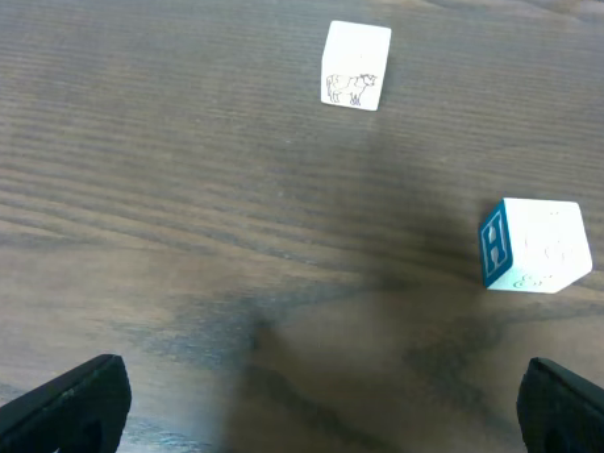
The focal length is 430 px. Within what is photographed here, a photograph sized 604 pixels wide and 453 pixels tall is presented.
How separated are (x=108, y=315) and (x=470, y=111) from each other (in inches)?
7.92

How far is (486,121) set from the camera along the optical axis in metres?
0.221

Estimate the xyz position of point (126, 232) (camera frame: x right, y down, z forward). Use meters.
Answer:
(-0.079, 0.003, 0.196)

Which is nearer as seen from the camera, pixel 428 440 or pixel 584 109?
pixel 428 440

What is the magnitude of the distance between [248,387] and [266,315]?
0.029 meters

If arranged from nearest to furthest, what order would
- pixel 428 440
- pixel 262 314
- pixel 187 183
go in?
pixel 428 440
pixel 262 314
pixel 187 183

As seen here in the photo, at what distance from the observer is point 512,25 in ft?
0.827

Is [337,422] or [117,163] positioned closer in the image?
[337,422]

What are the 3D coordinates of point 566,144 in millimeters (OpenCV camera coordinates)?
(137, -42, 214)

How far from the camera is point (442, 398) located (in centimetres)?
16.3

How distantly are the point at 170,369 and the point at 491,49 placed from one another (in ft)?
0.784

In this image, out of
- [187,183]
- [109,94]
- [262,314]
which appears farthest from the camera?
[109,94]

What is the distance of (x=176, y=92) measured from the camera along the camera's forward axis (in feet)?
0.760

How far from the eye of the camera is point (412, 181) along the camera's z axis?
0.206m

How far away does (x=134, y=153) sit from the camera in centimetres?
21.5

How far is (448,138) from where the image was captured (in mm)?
216

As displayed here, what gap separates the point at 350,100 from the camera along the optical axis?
0.219 m

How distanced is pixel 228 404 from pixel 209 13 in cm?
21.9

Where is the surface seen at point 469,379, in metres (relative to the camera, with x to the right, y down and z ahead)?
(0.066, 0.061, 0.166)

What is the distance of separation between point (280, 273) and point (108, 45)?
0.172 metres

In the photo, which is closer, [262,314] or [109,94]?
[262,314]

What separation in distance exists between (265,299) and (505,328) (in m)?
0.102

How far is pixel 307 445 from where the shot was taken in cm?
15.7
